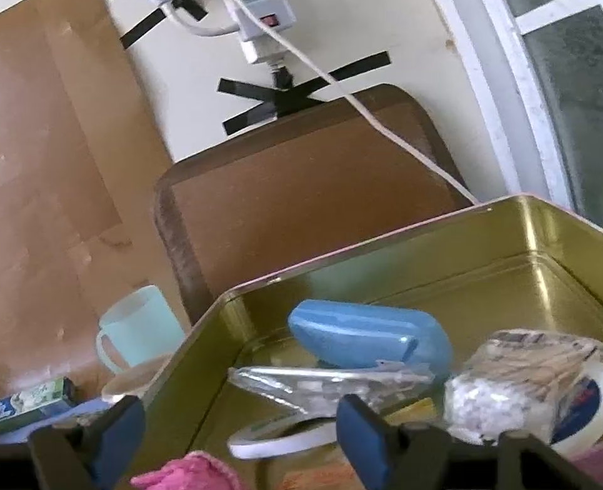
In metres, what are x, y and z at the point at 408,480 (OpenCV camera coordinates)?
(0.020, 0.040, 0.071)

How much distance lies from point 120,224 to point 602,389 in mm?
539

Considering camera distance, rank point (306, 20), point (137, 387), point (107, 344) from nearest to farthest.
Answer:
point (137, 387) → point (107, 344) → point (306, 20)

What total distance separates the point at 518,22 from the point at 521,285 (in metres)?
0.351

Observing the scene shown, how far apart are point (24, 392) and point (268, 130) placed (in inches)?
18.61

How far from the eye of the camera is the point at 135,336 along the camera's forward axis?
0.479 m

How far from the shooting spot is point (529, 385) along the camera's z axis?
190 millimetres

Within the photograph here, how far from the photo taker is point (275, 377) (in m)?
0.289

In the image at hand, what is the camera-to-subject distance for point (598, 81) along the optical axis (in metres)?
0.407

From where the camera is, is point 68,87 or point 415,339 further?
point 68,87

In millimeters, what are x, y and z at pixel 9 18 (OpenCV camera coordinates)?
(-384, -328, 494)

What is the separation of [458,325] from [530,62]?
14.86 inches

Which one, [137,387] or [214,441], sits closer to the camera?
[214,441]

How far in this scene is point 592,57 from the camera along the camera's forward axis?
40.0 centimetres

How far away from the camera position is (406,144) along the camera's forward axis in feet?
1.639

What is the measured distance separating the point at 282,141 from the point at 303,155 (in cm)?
3.0

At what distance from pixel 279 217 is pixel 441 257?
209mm

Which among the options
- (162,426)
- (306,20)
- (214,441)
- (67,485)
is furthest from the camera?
(306,20)

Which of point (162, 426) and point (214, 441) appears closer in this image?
point (162, 426)

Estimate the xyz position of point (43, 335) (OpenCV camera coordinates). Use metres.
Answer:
(-0.356, 0.121, 0.566)

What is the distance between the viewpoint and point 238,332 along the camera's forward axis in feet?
1.429

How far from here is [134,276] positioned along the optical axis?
1.877 ft

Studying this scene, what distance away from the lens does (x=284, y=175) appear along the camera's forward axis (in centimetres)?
54.5
